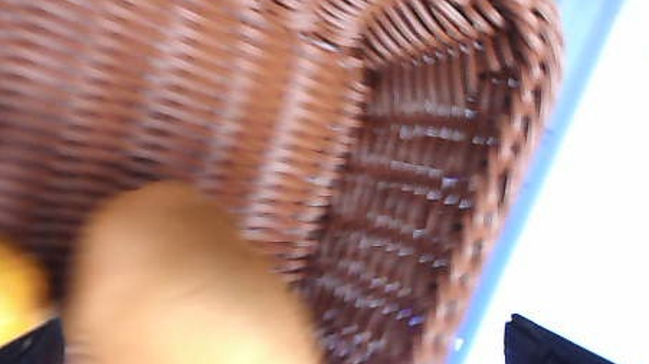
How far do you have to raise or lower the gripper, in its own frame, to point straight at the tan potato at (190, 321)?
down 0.034 meters
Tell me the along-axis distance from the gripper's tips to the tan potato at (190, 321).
0.065 meters
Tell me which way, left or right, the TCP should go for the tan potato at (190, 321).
left
